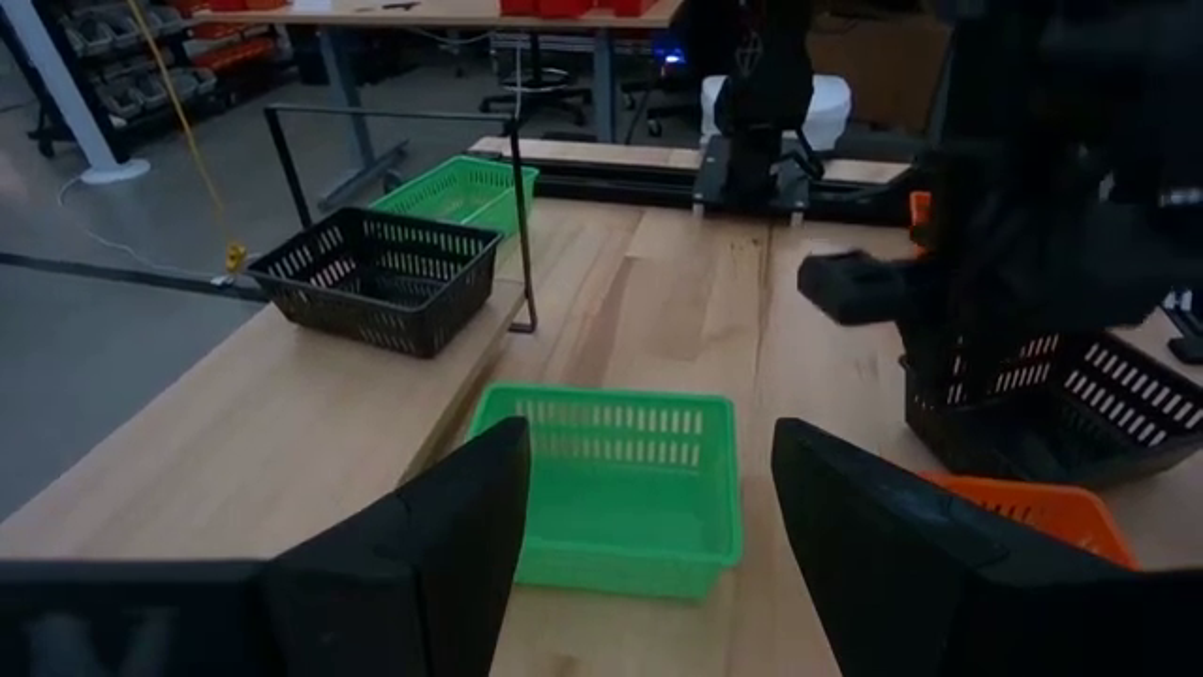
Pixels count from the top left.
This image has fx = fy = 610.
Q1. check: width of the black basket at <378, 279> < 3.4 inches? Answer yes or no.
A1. no

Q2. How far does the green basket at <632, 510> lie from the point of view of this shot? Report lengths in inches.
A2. I'd estimate 14.6 inches.

